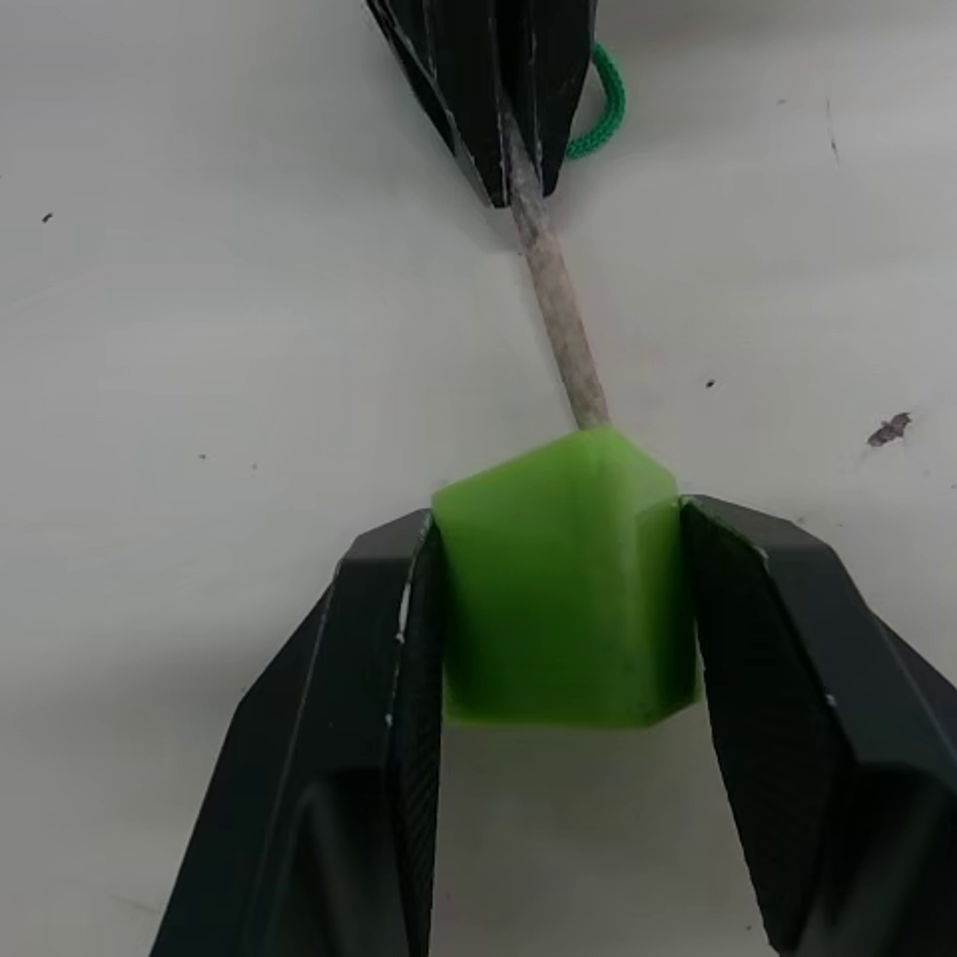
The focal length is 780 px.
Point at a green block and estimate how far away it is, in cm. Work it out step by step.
Position in the image: (561, 581)
Edges: (556, 441), (576, 725)
Span in pixels = √((576 - 556)² + (725 - 441)²) = 285 px
True span ≈ 3.0 cm
Distance = focal length × true span / span in pixels = 780 × 3.0 / 285 = 8.2 cm
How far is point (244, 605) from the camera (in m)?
0.099
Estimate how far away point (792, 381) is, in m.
0.108
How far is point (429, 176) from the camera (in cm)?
11.6
